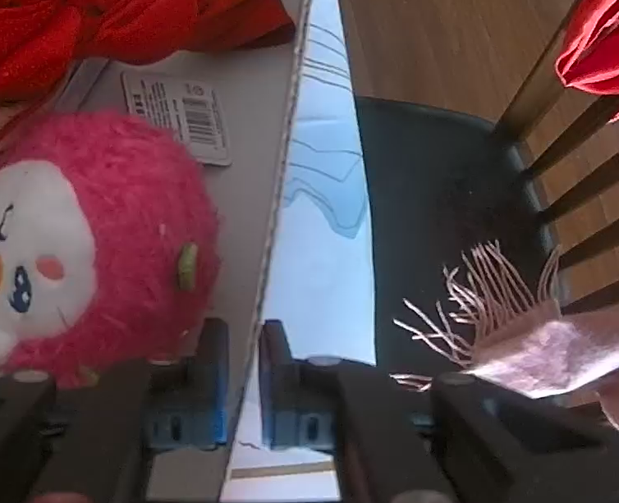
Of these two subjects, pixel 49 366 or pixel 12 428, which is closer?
pixel 12 428

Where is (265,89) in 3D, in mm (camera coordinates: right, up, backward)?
(-19, 73, -269)

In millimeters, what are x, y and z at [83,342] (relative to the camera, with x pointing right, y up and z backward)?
(-62, -26, -160)

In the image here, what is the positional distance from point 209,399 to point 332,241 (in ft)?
0.529

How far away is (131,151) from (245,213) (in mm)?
86

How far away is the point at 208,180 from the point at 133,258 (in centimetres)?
10.1

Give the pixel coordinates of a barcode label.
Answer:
(181, 114)

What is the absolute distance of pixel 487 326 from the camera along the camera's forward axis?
22.67 inches

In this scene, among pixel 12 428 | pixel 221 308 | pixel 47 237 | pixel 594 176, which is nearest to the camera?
pixel 12 428

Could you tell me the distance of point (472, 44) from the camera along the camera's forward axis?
120.2 centimetres

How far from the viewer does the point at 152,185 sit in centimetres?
16.7

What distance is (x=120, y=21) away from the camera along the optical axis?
7.30 inches

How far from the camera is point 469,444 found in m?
0.076

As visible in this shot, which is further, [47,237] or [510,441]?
[47,237]

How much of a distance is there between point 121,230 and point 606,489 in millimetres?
133

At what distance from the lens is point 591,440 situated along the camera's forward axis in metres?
0.072

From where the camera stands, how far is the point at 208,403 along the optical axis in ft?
0.326

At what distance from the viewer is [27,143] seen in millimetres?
171
